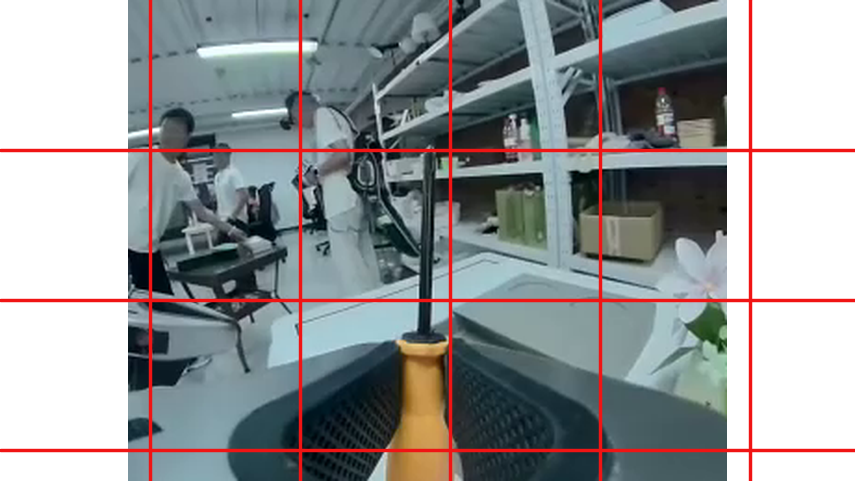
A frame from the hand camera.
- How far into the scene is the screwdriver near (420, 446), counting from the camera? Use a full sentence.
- From the lens, the screwdriver near (420, 446) is about 11.2 cm away.
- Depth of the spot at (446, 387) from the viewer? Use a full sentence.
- The distance between the lens and the spot at (446, 387) is 10.8 cm.
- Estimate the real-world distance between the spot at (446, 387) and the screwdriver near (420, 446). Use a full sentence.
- Going straight from the spot at (446, 387) to the screwdriver near (420, 446) covers 3.4 cm.
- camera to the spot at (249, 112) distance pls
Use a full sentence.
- The camera's distance to the spot at (249, 112) comes out to 417.8 cm.
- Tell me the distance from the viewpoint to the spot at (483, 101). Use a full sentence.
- The range from the camera to the spot at (483, 101) is 148.5 cm.
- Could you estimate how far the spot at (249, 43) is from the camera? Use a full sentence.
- The scene depth at the spot at (249, 43) is 199.1 cm.
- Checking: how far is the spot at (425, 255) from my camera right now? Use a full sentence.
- The camera is separated from the spot at (425, 255) by 12.0 cm.
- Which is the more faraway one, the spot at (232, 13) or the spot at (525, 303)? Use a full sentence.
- When the spot at (232, 13) and the spot at (525, 303) are compared by camera distance, the farther is the spot at (232, 13).
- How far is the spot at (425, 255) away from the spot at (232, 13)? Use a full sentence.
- The actual distance between the spot at (425, 255) and the spot at (232, 13) is close to 341.1 cm.
